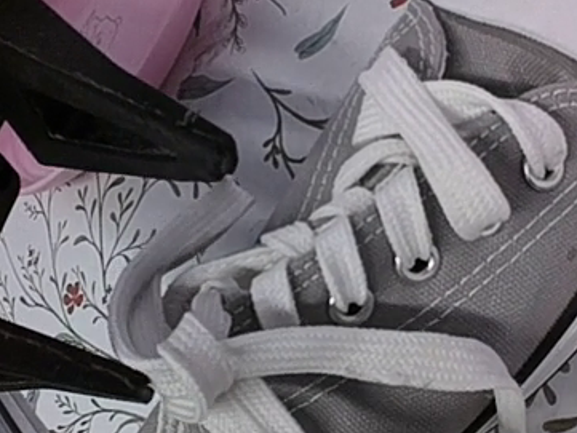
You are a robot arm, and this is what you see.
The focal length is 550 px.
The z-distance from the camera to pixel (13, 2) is 113 mm.
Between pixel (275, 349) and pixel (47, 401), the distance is 195 mm.
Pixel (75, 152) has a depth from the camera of 148 mm.
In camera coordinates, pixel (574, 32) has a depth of 106 mm.
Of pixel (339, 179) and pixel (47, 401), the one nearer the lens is pixel (339, 179).
